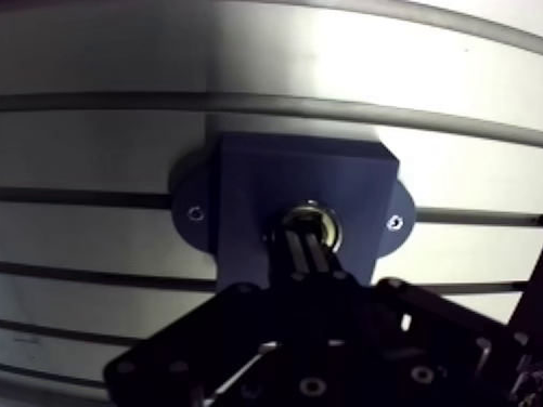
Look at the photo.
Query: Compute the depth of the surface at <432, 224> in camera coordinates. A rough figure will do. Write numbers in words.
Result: Twenty-one centimetres.
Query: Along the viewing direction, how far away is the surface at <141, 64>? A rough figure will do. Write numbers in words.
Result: Seventeen centimetres.
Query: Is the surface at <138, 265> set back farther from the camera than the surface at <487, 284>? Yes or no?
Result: No.
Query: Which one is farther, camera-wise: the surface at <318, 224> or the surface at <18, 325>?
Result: The surface at <18, 325>.
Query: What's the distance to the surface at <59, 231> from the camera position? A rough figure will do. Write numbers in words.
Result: Twenty centimetres.
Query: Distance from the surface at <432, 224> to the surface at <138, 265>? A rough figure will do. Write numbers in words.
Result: Sixteen centimetres.
